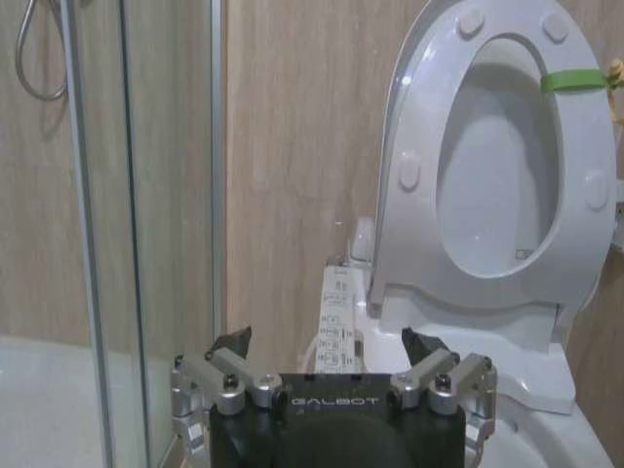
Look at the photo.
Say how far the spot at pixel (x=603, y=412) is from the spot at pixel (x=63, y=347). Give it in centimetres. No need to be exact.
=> 162 cm
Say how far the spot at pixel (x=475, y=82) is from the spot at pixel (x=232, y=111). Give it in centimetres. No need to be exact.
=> 63 cm
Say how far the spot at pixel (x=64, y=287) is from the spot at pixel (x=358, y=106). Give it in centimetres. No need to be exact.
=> 100 cm
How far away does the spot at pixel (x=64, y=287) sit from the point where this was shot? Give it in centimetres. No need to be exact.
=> 101 cm
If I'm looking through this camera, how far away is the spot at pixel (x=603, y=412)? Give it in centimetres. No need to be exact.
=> 87 cm
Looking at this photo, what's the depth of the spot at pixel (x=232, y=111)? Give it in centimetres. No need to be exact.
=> 92 cm
